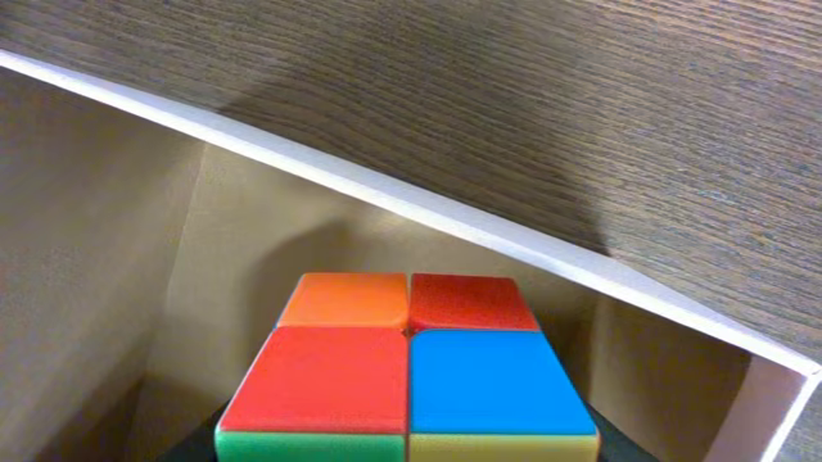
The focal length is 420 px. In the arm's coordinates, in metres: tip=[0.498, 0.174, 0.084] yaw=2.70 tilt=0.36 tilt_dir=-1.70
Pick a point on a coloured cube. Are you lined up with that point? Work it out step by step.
Coloured cube: at (338, 299)
Going straight down, the gripper lands at: (431, 292)
Error right in the image ≈ -0.014 m
Error up in the image ≈ 0.020 m
Image right, in the arm's axes = (cos(yaw), sin(yaw)) = (cos(2.70), sin(2.70)) = (-0.904, 0.427)
Image up, in the arm's axes = (-sin(yaw), cos(yaw)) = (-0.427, -0.904)
Move = error right * image right + error up * image up = -0.014 * (-0.904, 0.427) + 0.020 * (-0.427, -0.904) = (0.004, -0.024) m
Target = tip + move = (0.498, 0.174) + (0.004, -0.024) = (0.502, 0.150) m
Length of the move = sqrt(0.004^2 + (-0.024)^2) = 0.024 m
Lined up (within 0.02 m)? 0.024 >= 0.02, so no
